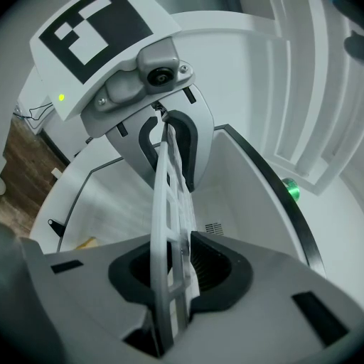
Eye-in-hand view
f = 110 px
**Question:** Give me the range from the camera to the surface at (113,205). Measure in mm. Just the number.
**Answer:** 343

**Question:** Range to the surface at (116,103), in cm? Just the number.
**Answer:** 6.1

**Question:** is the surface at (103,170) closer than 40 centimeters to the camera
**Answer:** Yes

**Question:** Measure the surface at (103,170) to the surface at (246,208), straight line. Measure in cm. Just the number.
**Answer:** 40.0

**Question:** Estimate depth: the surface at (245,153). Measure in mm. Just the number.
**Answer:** 171

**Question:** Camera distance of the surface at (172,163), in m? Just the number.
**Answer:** 0.120

